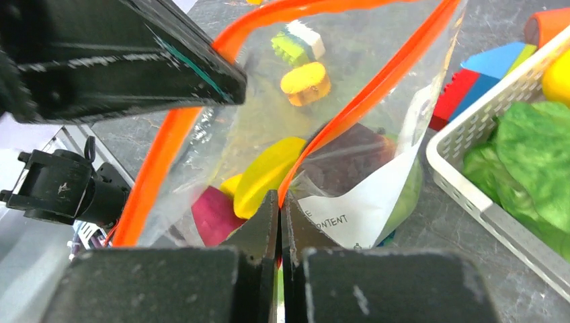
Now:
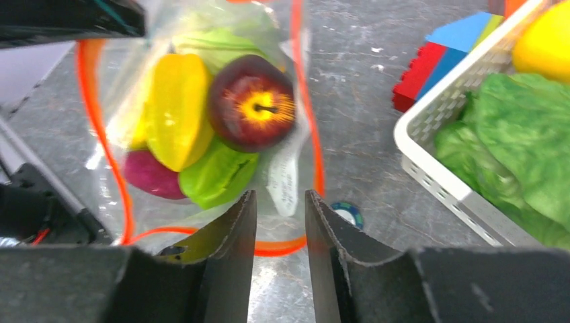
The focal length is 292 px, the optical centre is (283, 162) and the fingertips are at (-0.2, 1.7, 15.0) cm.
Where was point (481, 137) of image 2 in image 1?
[501, 157]
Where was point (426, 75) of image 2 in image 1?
[459, 98]
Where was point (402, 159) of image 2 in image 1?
[434, 173]
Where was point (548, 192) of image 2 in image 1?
[557, 206]
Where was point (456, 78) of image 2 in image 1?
[485, 103]
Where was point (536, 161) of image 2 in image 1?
[546, 180]
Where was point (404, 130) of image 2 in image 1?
[434, 148]
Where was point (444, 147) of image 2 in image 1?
[469, 164]
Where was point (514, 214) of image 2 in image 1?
[532, 225]
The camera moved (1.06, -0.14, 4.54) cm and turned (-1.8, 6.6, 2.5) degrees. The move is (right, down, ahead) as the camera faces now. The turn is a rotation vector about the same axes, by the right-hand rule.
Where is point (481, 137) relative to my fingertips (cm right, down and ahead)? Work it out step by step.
Match in image 1: (501, 157)
Lens distortion: small
With the camera's turn undone = (501, 157) rotated by (1.8, -6.6, -2.5) degrees = (452, 140)
Shift in x = 452 - 481 = -29 px
Pixels from centre = 452 - 283 = 169 px
Depth = (focal length * move right - pixels from centre * move ahead) / shift = (292 * 1.06 - 169 * 4.54) / (-29) = (309.52 - 767.26) / (-29) = -457.74 / (-29) = 15.8 cm
Right of the camera ≈ 10.9 cm
Down from the camera ≈ -1.4 cm
From the fingertips = (right, down, depth) - fingertips = (10.9, -1.4, 15.8) - (-0.2, 1.7, 15.0) = (11.1, -3.1, 0.8) cm
If I closed now, would that point be between the fingertips? no
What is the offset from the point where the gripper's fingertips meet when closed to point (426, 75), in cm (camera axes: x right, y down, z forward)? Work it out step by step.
Match in image 1: (459, 98)
Lens distortion: small, but the point shifts too little to triangulate reliably
Depth ≈ 26.9 cm
Right of the camera ≈ 13.3 cm
Down from the camera ≈ -8.1 cm
From the fingertips = (right, down, depth) - fingertips = (13.3, -8.1, 26.9) - (-0.2, 1.7, 15.0) = (13.5, -9.8, 11.9) cm
If I closed now, would that point be between the fingertips? no
